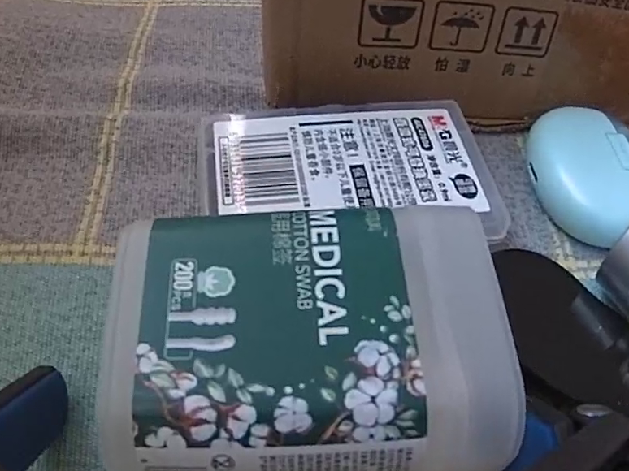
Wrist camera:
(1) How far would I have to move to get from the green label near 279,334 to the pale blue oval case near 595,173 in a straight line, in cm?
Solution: 12.8 centimeters
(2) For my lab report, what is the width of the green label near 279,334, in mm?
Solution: 54 millimeters
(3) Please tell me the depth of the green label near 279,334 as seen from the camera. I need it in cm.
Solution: 11.6 centimeters
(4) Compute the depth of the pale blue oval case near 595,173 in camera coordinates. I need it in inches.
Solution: 7.0 inches
